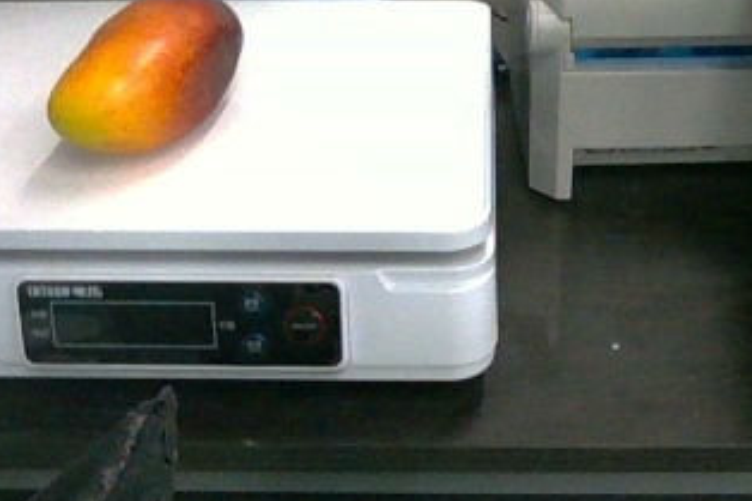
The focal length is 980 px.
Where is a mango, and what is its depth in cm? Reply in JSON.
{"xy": [149, 70], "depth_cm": 40.9}
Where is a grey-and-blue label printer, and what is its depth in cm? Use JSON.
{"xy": [674, 20], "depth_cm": 51.4}
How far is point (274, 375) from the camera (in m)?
0.40
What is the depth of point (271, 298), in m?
0.39
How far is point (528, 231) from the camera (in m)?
0.55
